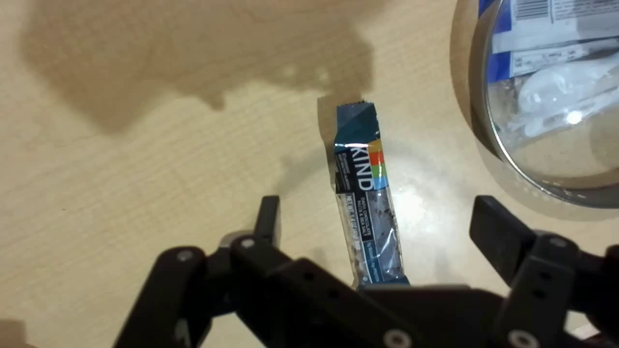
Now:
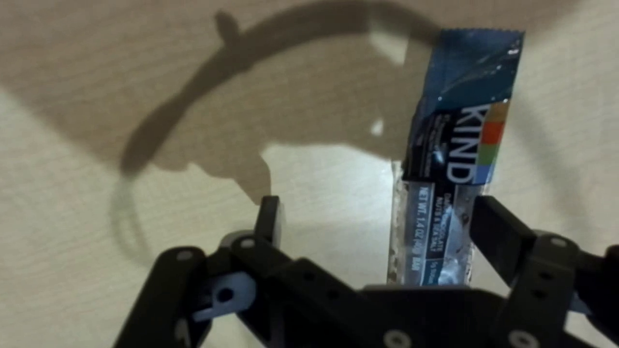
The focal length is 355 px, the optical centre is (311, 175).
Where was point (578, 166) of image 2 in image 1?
[449, 168]
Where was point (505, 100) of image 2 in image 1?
[376, 140]
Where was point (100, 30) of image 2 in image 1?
[156, 142]
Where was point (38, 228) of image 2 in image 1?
[129, 261]
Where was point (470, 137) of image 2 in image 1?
[364, 162]
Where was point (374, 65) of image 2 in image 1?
[305, 132]
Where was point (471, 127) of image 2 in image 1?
[363, 157]
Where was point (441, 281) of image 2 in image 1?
[379, 256]
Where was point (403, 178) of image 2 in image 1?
[336, 192]
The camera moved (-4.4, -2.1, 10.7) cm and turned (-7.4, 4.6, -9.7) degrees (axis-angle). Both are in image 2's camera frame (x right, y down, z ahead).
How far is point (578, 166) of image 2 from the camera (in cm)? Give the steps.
Same point in image 1: (449, 168)
Lens distortion: small
Corrected for the turn = (449, 168) rotated by (7.4, -4.6, 9.7) degrees = (421, 143)
Shift in x = 421 - 578 = -157 px
Pixels from centre = 421 - 311 = 110 px
Depth = (focal length * move right - pixels from centre * move ahead) / shift = (355 * (-4.4) - 110 * 10.7) / (-157) = (-1562 - 1177) / (-157) = -2739 / (-157) = 17.4 cm
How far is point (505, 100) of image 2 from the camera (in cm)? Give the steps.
Same point in image 1: (376, 140)
Lens distortion: small
Corrected for the turn = (376, 140) rotated by (7.4, -4.6, 9.7) degrees = (357, 103)
Shift in x = 357 - 505 = -148 px
Pixels from centre = 357 - 311 = 46 px
Depth = (focal length * move right - pixels from centre * move ahead) / shift = (355 * (-4.4) - 46 * 10.7) / (-148) = (-1562 - 492.2) / (-148) = -2054.2 / (-148) = 13.9 cm
